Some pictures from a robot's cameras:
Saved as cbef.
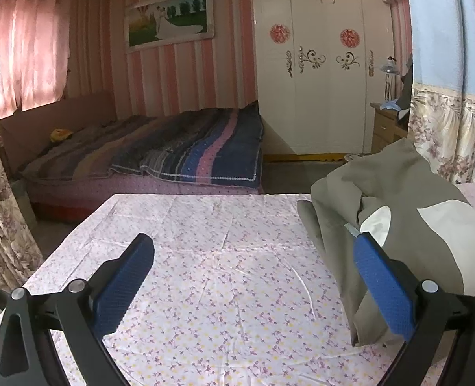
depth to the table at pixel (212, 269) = 33.7 cm
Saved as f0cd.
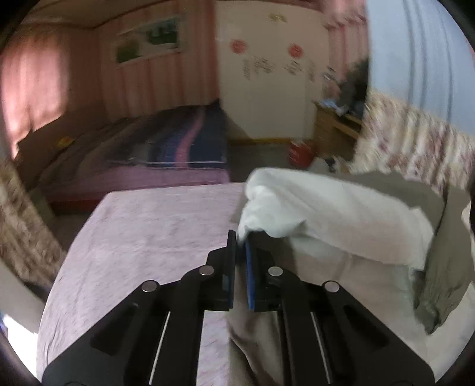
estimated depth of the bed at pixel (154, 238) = 28.9 cm
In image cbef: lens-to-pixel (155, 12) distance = 250.3 cm
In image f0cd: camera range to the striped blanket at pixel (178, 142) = 124.7 cm
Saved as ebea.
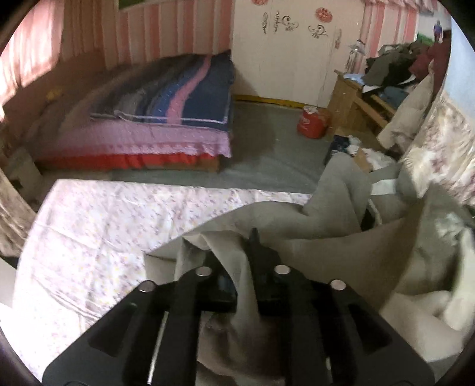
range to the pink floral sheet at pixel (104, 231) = 18.1 cm
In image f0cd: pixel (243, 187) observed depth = 40.5 cm
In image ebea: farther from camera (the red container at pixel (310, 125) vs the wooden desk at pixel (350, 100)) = the red container
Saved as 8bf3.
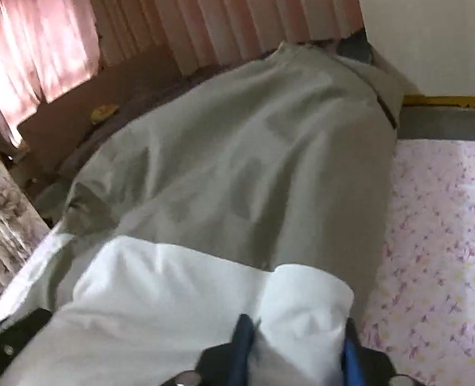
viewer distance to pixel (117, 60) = 286.6 cm
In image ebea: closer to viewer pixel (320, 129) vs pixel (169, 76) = pixel (169, 76)
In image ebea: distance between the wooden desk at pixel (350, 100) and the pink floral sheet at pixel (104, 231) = 177.0 cm
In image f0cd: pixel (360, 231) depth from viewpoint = 15.0 cm
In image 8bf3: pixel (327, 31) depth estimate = 258.5 cm
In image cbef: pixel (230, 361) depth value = 20.7 cm
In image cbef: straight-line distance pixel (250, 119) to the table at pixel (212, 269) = 209.3 cm
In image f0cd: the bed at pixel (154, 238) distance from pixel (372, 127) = 65.4 cm
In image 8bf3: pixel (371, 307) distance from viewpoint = 15.4 cm
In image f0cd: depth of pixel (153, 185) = 122.1 cm
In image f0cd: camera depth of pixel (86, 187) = 115.0 cm
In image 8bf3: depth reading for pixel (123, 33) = 290.2 cm
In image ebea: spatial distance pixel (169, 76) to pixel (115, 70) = 134.0 cm
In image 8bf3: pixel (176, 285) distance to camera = 14.8 cm
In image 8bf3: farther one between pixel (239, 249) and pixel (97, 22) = pixel (97, 22)
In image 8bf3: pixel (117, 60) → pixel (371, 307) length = 338.1 cm
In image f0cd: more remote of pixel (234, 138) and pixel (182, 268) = pixel (234, 138)
